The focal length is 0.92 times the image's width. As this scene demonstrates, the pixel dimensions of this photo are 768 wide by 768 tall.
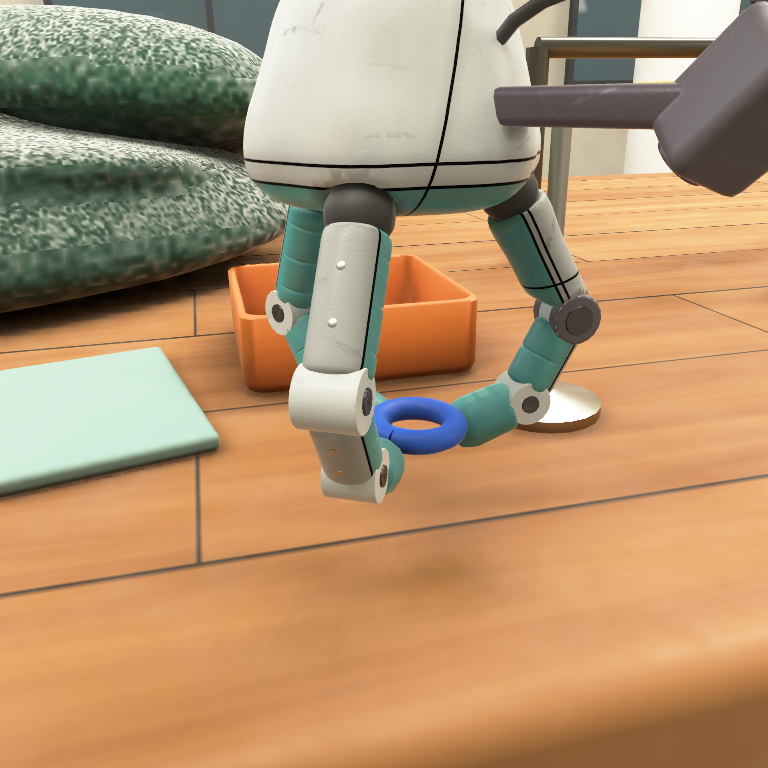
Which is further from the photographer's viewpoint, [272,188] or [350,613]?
[350,613]

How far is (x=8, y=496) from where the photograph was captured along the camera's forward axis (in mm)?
259

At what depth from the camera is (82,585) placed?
21.0 cm

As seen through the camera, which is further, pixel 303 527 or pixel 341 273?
pixel 303 527

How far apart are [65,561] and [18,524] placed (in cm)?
3.3

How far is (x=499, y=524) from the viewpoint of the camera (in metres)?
0.237

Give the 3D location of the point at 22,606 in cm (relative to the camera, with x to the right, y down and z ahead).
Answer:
(-10.3, 6.3, 20.1)

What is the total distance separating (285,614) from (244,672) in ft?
0.074

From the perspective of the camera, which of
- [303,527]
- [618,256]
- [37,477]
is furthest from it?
[618,256]

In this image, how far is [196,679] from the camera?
0.573 ft

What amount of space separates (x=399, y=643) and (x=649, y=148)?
303.3 centimetres

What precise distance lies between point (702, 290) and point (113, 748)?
489 millimetres

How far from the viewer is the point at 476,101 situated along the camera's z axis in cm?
15.0

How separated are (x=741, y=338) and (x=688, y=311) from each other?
0.059m

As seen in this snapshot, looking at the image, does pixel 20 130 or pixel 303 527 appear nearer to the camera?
pixel 303 527

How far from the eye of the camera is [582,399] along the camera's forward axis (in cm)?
31.5

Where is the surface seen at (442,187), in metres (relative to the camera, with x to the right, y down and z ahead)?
(0.013, -0.043, 0.155)

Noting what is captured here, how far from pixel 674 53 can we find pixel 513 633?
0.560 metres

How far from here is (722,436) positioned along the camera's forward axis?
29.5cm

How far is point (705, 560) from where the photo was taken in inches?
8.52

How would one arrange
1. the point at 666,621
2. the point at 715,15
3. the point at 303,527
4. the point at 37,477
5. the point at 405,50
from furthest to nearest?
the point at 715,15 → the point at 37,477 → the point at 303,527 → the point at 666,621 → the point at 405,50

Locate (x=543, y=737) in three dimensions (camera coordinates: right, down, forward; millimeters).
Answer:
(38, 83, 167)

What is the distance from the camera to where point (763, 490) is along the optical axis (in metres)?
0.254
